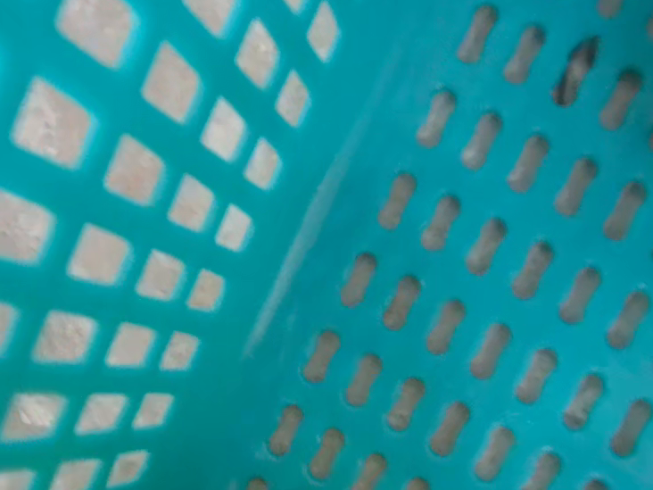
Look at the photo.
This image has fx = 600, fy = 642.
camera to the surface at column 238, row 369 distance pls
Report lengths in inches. 4.5
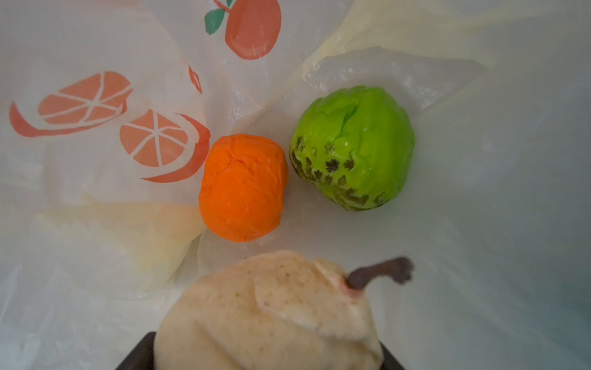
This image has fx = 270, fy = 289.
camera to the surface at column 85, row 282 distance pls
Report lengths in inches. 9.0
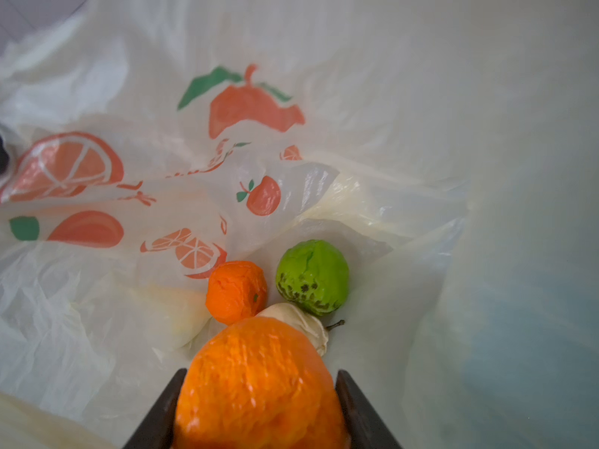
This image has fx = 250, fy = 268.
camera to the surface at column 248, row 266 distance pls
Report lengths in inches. 10.6
